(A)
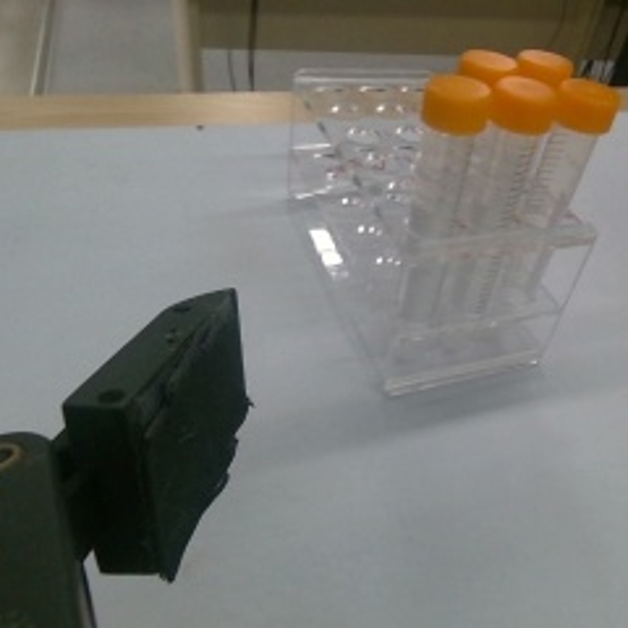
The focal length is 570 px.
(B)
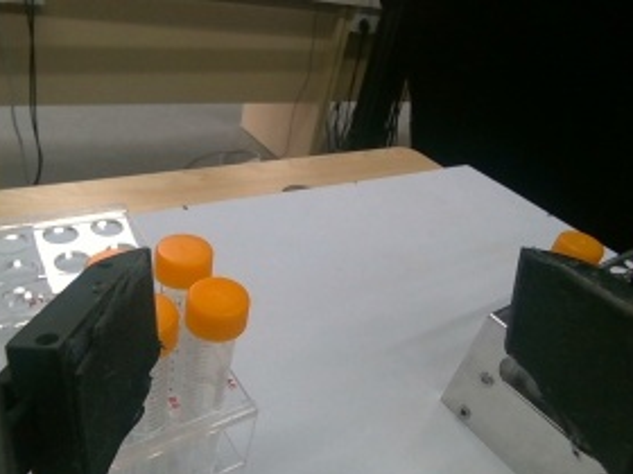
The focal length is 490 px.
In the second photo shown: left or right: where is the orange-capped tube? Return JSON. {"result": "right"}
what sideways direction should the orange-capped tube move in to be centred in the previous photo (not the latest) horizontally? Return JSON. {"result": "left"}
